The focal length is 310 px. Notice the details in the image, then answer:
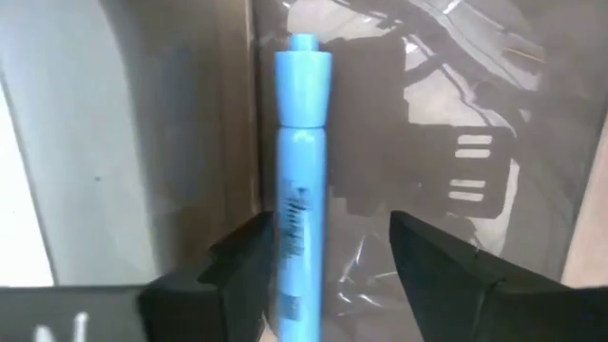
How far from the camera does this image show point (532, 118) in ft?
0.344

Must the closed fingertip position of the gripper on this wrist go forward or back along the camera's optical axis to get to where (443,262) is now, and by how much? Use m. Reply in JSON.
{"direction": "back", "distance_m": 0.037}

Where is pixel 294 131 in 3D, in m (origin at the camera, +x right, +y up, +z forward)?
(-0.004, 0.014, 0.099)

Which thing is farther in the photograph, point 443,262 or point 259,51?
point 259,51

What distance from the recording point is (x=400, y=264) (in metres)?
0.097

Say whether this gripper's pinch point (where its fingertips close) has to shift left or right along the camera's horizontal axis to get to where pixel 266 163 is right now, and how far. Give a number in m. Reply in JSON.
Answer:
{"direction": "left", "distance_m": 0.026}

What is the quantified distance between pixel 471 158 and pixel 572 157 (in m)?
0.033

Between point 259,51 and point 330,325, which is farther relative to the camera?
point 330,325

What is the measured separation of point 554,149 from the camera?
106 millimetres

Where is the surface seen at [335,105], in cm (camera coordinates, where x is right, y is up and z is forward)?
(1.1, 2.5, 11.3)

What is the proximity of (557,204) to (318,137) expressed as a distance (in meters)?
0.091

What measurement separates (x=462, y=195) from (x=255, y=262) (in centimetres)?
8.2

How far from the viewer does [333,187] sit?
122 mm

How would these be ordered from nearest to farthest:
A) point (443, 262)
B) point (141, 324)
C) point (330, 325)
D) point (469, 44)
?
1. point (141, 324)
2. point (443, 262)
3. point (469, 44)
4. point (330, 325)

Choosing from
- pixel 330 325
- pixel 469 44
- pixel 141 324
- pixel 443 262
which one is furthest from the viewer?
pixel 330 325

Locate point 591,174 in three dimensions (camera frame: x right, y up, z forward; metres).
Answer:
(0.099, 0.000, 0.106)

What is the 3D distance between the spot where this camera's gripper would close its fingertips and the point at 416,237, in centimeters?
3.2

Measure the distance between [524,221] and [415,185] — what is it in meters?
0.043

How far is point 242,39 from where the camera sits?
0.343 ft

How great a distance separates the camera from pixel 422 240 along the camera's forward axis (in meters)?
0.083

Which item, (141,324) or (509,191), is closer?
(141,324)

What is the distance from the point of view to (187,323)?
4.5cm

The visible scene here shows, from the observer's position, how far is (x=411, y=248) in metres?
0.089

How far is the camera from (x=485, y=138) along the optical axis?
10.9 centimetres

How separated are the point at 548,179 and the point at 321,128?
0.084 metres

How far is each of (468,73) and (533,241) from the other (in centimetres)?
6.9

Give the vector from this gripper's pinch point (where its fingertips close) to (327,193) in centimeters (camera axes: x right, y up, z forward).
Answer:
(-0.2, 1.1, 1.3)
